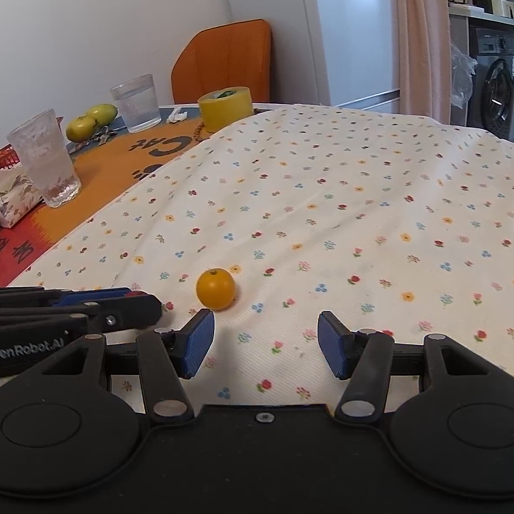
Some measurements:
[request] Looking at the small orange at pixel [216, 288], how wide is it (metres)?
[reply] I'd say 0.025 metres.
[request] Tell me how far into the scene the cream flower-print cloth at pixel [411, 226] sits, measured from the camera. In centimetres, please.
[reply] Approximately 21.6 centimetres.
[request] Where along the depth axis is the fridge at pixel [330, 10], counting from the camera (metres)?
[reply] Estimated at 0.700 metres.
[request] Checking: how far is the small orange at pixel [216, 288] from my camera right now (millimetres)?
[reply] I'd estimate 189 millimetres.
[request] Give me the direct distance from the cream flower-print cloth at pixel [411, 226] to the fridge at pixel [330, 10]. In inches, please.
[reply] 31.2 inches or so.
